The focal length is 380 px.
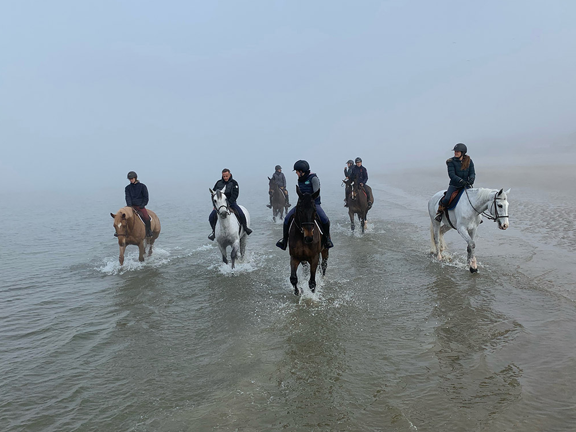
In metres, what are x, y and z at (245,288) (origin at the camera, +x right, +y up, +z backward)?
(-1.00, -1.69, -8.84)

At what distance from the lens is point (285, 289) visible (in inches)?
338

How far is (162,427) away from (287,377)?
5.15 ft

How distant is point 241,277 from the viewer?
384 inches

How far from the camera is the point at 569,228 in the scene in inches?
521

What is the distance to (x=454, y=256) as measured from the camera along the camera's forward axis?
10.9 m

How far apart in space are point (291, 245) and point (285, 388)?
3307 mm

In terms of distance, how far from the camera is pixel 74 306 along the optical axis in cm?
808

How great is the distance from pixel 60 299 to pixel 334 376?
266 inches

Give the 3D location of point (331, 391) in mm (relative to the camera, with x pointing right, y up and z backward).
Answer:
(517, -2088, -4520)

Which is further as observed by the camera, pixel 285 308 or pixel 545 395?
pixel 285 308

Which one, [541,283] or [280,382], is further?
[541,283]

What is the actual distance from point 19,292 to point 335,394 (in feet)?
27.7

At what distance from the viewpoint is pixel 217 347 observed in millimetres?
5811

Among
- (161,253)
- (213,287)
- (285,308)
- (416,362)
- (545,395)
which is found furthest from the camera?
(161,253)

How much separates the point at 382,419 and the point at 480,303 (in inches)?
162

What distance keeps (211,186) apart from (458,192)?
55.0 meters

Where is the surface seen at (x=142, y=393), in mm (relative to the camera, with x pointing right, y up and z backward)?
(-1767, -2163, -4645)

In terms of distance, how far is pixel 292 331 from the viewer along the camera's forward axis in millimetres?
6223

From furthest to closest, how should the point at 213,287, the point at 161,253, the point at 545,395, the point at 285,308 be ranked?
the point at 161,253 > the point at 213,287 > the point at 285,308 > the point at 545,395

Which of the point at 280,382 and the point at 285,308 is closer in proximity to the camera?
the point at 280,382

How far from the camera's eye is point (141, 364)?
17.7 ft

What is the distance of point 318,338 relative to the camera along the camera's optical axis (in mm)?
5922
